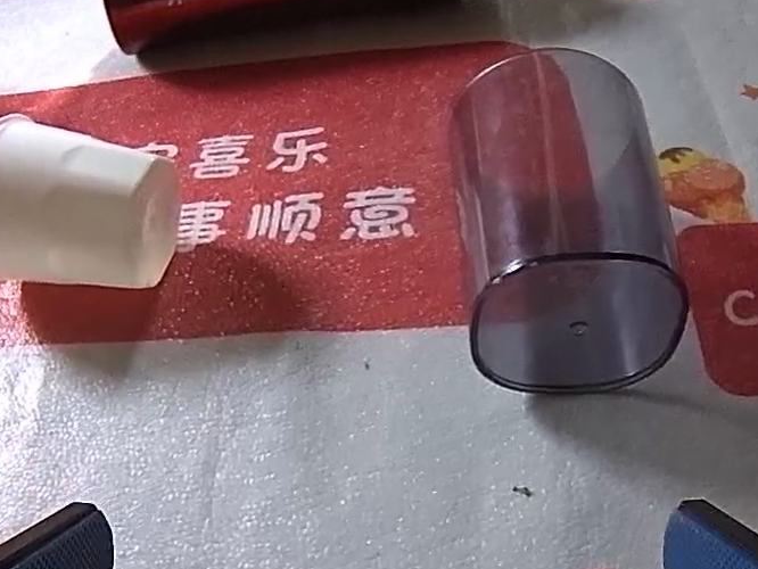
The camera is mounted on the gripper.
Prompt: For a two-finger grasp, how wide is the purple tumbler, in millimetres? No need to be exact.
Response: Close to 58 mm.

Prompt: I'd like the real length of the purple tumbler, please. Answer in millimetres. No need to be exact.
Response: It comes to about 108 mm.

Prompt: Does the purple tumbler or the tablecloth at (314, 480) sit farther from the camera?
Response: The tablecloth is more distant.

